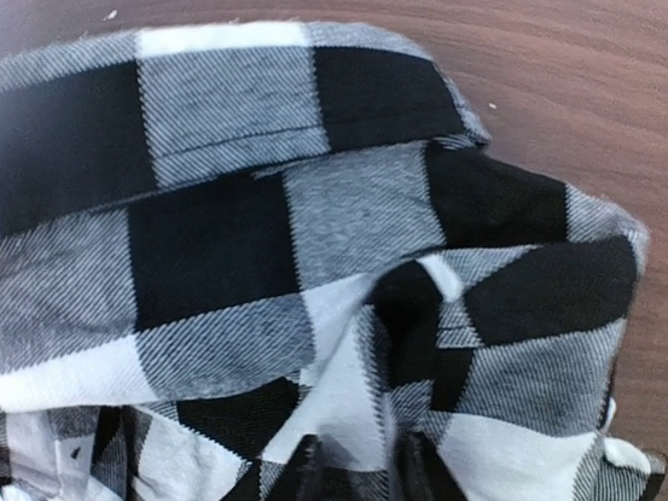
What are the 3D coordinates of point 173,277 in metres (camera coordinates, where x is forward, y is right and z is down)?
(0.084, -0.035, 0.006)

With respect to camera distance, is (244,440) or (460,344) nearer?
(460,344)

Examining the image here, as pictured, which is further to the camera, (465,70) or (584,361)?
(465,70)

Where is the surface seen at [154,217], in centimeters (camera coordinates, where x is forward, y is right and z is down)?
(8.2, -3.8, -0.7)

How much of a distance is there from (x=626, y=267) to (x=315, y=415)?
0.275ft

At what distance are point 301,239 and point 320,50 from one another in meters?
0.045

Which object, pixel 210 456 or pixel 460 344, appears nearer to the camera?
pixel 460 344

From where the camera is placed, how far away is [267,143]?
0.280 ft

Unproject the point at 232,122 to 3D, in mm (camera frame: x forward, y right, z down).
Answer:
(82, -22, -27)

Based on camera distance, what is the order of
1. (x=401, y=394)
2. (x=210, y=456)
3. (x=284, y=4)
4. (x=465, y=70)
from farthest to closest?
(x=284, y=4)
(x=465, y=70)
(x=210, y=456)
(x=401, y=394)

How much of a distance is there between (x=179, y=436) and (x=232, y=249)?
7.3cm

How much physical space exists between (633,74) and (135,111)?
0.589 feet

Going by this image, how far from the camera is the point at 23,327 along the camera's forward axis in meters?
0.074

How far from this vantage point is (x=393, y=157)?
98mm

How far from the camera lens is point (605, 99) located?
12.8 cm

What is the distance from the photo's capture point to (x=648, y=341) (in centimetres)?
10.6

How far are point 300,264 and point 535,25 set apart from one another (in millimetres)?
146

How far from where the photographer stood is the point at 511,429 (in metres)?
0.082

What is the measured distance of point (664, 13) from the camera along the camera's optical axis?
12.8cm

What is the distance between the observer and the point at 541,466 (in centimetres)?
8.0

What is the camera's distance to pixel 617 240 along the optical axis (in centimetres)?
8.5

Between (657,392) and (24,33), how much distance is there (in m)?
0.497

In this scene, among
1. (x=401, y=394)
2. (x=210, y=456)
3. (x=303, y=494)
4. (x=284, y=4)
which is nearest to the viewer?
(x=303, y=494)
